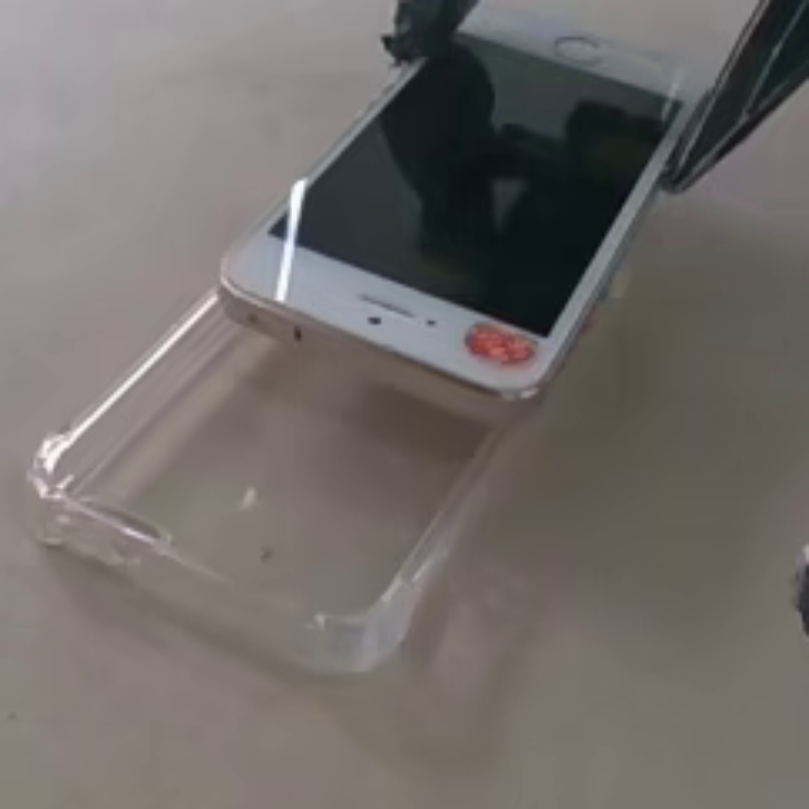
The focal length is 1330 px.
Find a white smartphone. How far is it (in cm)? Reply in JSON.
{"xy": [452, 242], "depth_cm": 22.3}
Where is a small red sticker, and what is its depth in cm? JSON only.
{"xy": [489, 342], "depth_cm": 20.6}
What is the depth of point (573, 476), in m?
0.211
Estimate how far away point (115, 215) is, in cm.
25.0
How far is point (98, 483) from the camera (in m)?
0.203
